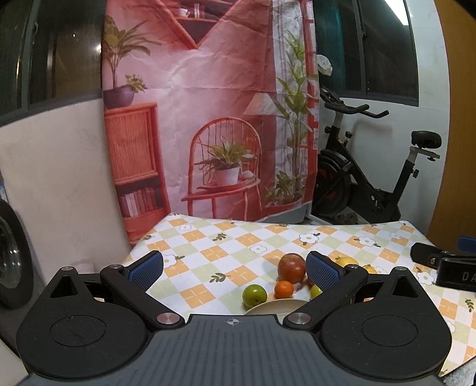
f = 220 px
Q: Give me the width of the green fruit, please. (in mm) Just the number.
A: 44
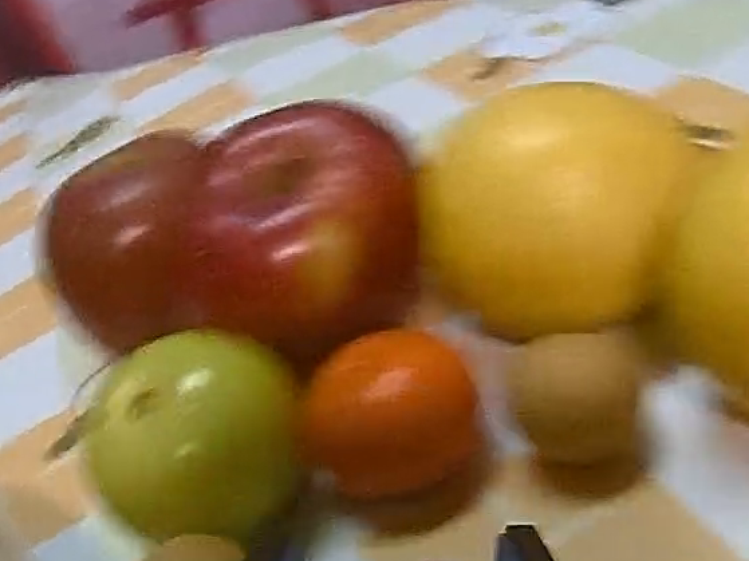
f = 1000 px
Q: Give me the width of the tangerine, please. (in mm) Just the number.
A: 36
